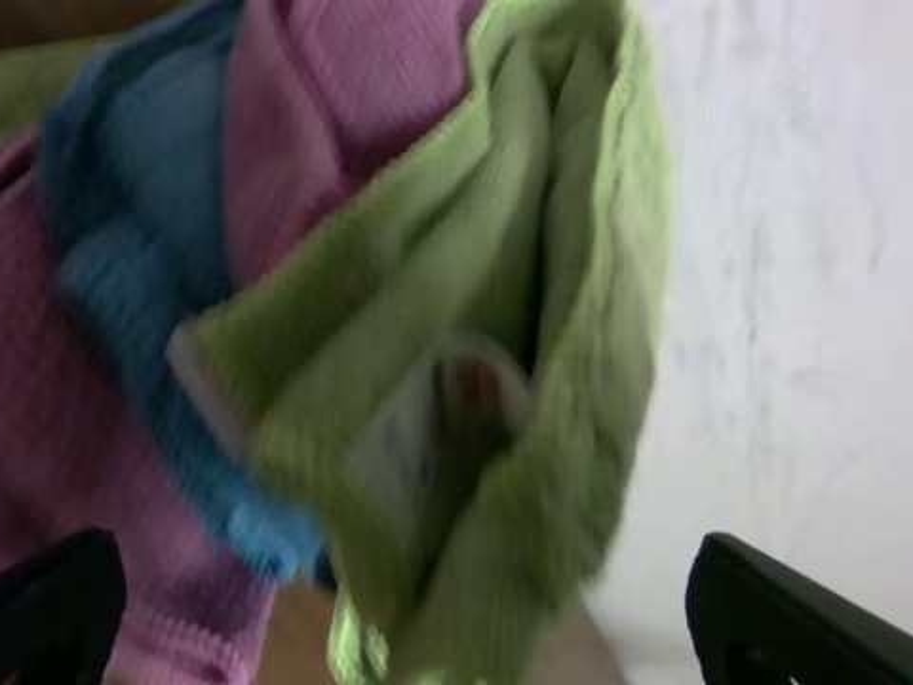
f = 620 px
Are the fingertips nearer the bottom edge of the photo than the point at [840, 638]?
No
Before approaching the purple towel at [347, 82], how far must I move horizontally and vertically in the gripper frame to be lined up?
Left by 0.3in / up by 2.6in
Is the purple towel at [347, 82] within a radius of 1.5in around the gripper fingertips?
No
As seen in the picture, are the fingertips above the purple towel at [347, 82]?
No
